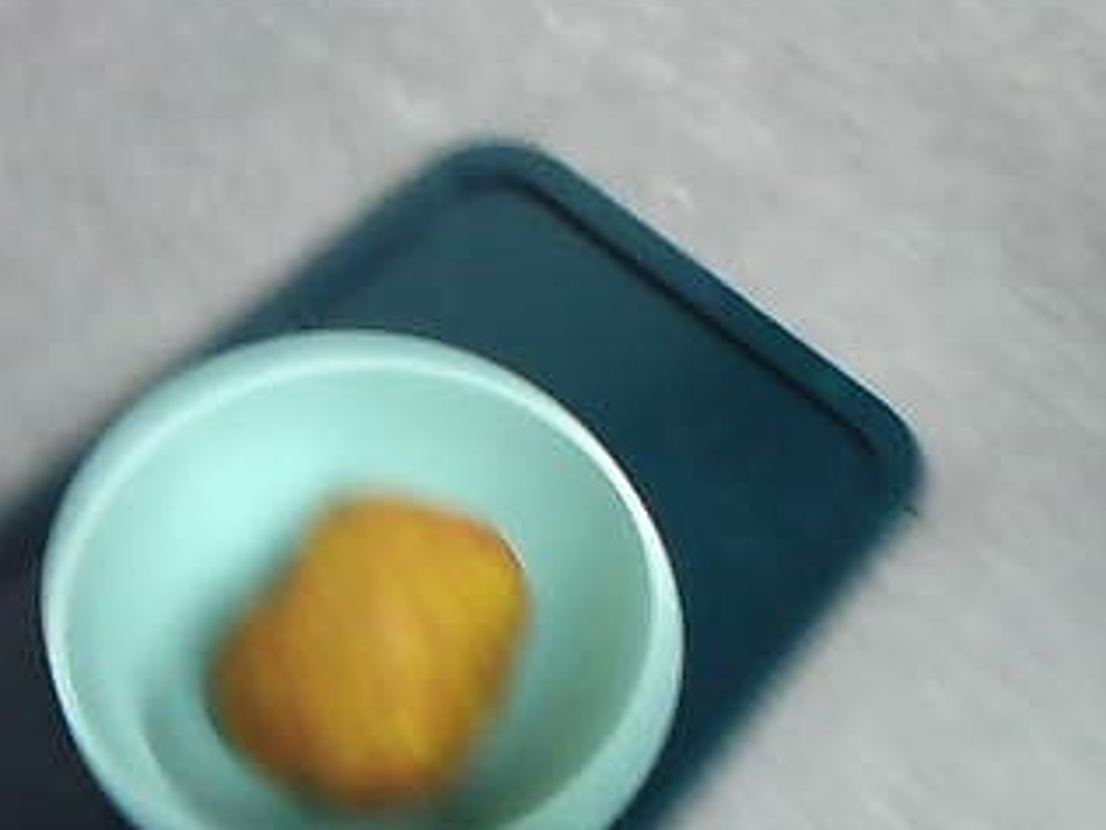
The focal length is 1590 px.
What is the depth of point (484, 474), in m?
0.369
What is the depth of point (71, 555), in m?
0.307
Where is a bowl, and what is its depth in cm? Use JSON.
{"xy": [197, 495], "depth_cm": 34.9}
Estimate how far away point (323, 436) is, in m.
0.362
